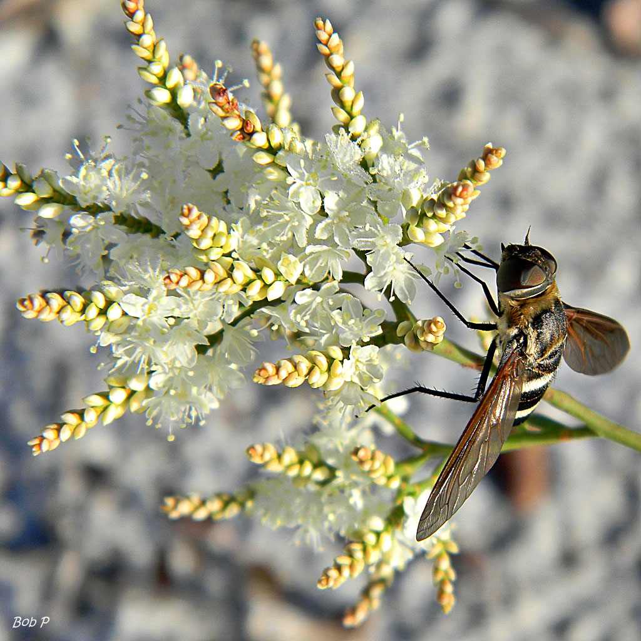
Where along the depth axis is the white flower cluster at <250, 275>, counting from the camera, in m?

0.044 m

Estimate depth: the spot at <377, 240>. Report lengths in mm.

45 mm

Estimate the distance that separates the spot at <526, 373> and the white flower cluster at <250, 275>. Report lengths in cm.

1.6 cm

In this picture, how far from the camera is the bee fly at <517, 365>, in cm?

4.8 cm

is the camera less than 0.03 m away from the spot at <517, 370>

No

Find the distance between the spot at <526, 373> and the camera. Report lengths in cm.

4.9 cm

